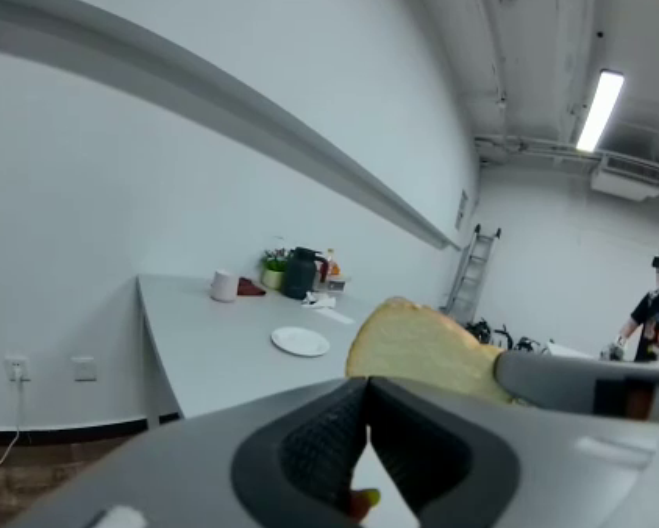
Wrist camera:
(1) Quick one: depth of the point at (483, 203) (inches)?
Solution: roughly 128.8 inches
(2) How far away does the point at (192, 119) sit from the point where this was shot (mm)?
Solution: roughly 723 millimetres
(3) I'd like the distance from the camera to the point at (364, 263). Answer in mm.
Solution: roughly 1724 millimetres
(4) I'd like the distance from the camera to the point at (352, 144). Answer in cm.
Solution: roughly 111.7 centimetres
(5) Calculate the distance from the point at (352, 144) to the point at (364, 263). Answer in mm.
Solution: roughly 870 millimetres
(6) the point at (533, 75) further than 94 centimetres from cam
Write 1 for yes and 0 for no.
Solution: 1
